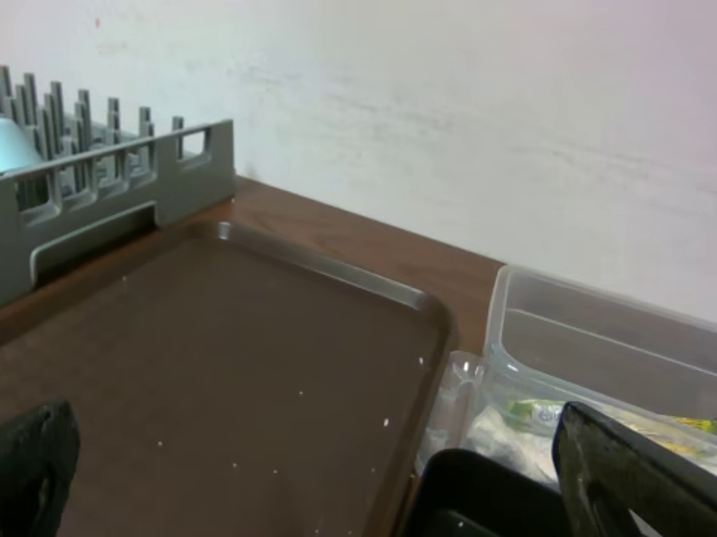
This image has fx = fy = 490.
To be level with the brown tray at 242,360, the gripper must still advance 23 cm.
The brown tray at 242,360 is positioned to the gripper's left.
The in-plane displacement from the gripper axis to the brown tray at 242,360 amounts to 5 cm left and 14 cm down.
